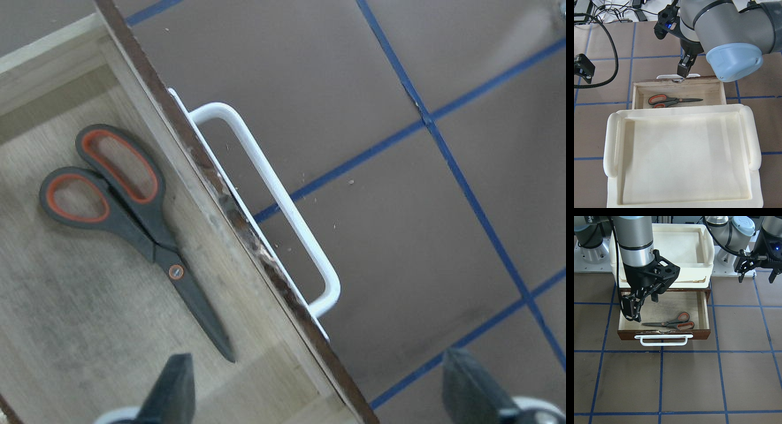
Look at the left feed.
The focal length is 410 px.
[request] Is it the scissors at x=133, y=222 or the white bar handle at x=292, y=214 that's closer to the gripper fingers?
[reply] The white bar handle.
